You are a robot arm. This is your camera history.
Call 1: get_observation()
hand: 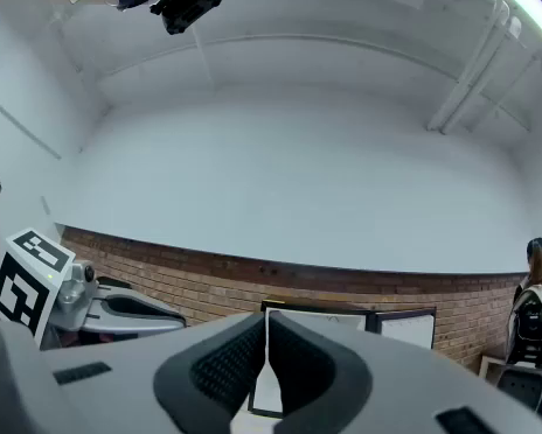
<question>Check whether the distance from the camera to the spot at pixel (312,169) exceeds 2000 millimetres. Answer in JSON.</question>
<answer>{"value": false}</answer>
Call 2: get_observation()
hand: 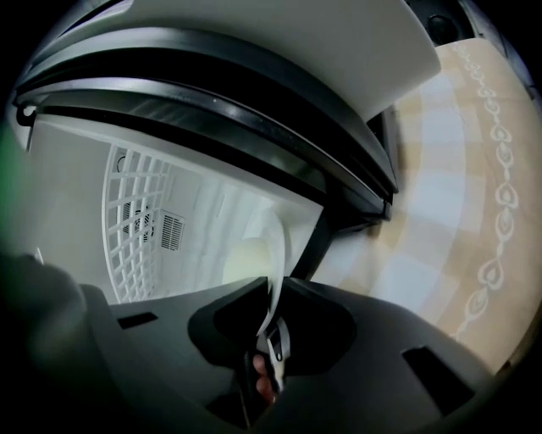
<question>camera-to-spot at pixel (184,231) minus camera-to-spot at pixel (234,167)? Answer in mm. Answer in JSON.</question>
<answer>{"value_mm": 195}</answer>
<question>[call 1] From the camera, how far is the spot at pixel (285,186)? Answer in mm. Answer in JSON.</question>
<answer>{"value_mm": 1076}</answer>
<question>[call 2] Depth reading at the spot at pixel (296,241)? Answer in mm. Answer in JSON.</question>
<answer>{"value_mm": 123}</answer>
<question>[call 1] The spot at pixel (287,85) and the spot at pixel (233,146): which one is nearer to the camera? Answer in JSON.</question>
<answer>{"value": "spot at pixel (233,146)"}</answer>
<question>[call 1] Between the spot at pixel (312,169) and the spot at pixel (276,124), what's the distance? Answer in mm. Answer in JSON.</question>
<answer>{"value_mm": 480}</answer>
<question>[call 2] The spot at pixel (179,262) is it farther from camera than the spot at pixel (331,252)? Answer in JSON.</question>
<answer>{"value": true}</answer>
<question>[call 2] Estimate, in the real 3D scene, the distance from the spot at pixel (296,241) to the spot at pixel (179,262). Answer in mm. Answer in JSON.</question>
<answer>{"value_mm": 335}</answer>
